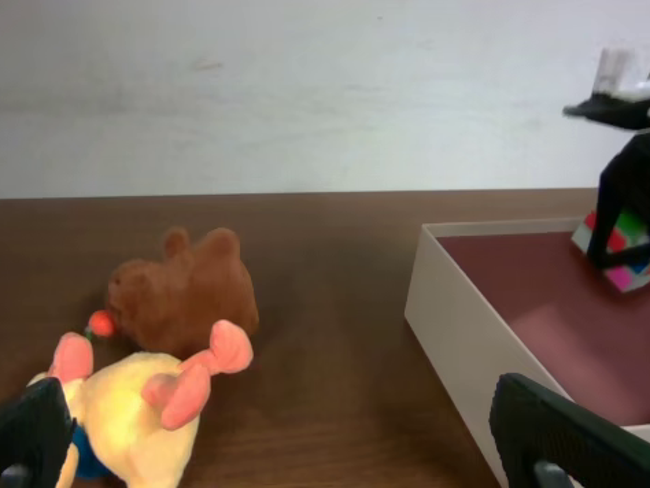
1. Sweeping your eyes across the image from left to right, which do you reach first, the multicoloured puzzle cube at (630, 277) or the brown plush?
the brown plush
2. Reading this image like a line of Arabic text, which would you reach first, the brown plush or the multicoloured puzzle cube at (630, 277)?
the multicoloured puzzle cube
